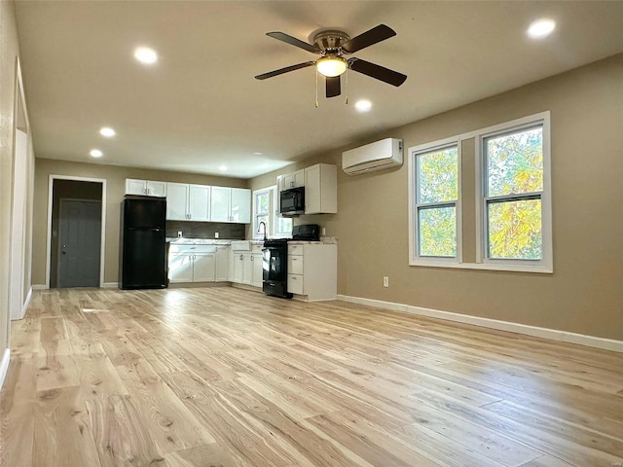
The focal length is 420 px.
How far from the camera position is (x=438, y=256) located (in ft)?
16.2

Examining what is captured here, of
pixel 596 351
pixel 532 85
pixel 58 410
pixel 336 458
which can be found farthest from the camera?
pixel 532 85

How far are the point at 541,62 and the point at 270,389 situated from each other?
3380mm

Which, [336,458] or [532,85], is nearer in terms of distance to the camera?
[336,458]

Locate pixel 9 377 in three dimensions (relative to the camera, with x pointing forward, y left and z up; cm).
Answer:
(244, 175, -84)

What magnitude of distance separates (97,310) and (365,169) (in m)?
3.87

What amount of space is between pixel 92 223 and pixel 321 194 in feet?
18.4

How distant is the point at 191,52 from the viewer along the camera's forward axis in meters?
3.41

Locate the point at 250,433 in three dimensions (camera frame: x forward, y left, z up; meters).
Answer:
(1.76, 0.25, -0.83)

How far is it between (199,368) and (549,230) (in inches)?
125

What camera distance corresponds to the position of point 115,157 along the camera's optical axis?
7477mm

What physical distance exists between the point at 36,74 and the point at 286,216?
4354 mm

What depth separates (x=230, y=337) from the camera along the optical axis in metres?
3.69

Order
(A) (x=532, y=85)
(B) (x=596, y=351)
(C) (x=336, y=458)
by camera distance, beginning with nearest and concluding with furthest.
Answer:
1. (C) (x=336, y=458)
2. (B) (x=596, y=351)
3. (A) (x=532, y=85)

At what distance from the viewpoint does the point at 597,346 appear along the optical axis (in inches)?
134

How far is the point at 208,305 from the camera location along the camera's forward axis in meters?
5.71

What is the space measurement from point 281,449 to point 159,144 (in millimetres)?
5814

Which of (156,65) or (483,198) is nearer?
(156,65)

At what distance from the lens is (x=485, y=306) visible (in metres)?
4.31

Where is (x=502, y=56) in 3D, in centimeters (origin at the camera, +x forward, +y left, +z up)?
(344, -156, 144)

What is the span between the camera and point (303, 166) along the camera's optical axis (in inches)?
294

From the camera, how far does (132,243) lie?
7828 millimetres
